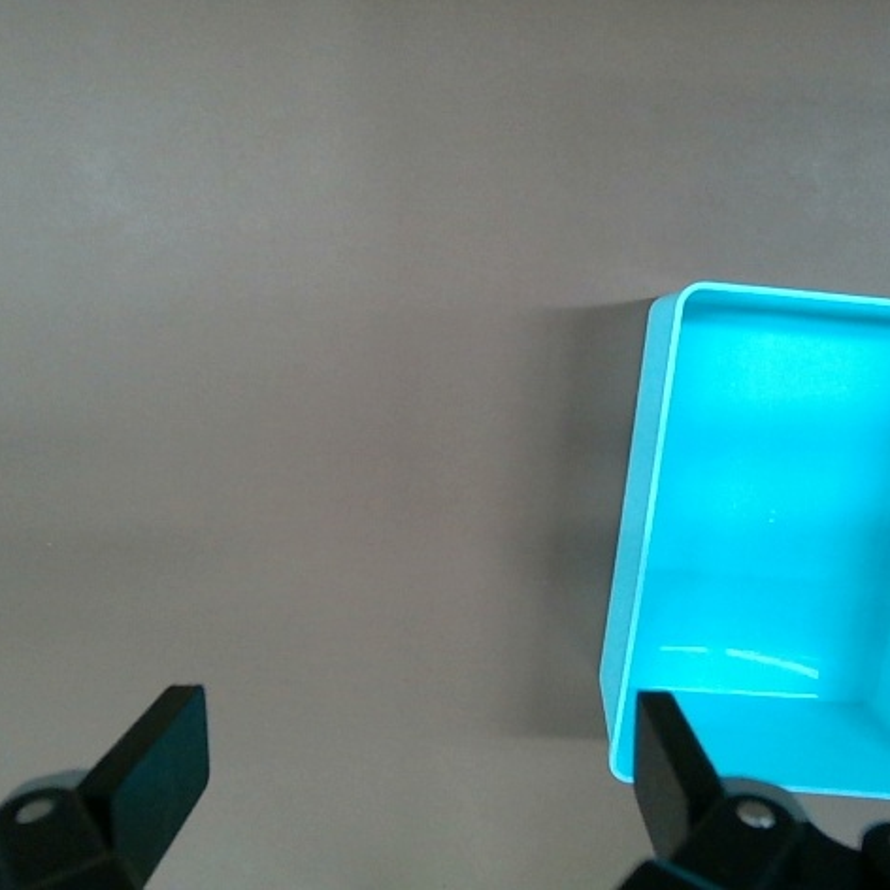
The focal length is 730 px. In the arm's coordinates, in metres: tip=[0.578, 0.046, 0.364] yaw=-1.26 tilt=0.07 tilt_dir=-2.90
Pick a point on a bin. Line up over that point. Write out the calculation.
Bin: pixel (630, 553)
Going straight down, the gripper lands at: (458, 428)
Offset right in the image ≈ 0.113 m
Offset up in the image ≈ -0.073 m
Image right, in the arm's axes = (cos(yaw), sin(yaw)) = (cos(-1.26), sin(-1.26)) = (0.306, -0.952)
Image up, in the arm's axes = (-sin(yaw), cos(yaw)) = (0.952, 0.306)
Move = offset right * image right + offset up * image up = 0.113 * (0.306, -0.952) + (-0.073) * (0.952, 0.306) = (-0.035, -0.130) m
New position = tip + move = (0.578, 0.046) + (-0.035, -0.130) = (0.543, -0.084) m
Distance to move = sqrt((-0.035)^2 + (-0.130)^2) = 0.135 m
Lined up to begin with (within 0.02 m)? 0.135 >= 0.02, so no
